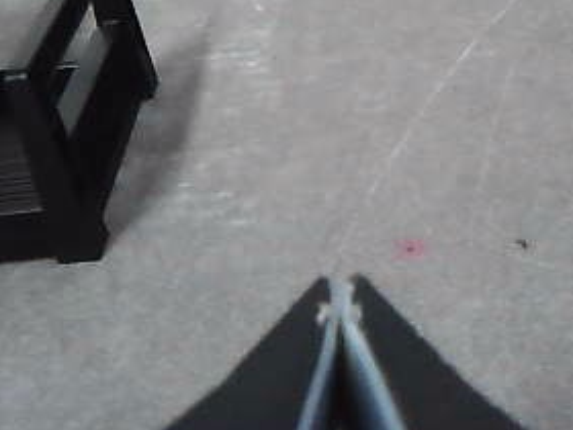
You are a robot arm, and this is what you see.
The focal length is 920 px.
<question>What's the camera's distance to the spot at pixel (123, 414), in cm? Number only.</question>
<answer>28</answer>
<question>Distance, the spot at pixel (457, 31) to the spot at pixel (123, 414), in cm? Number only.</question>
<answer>23</answer>
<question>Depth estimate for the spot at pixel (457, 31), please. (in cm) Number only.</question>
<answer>41</answer>
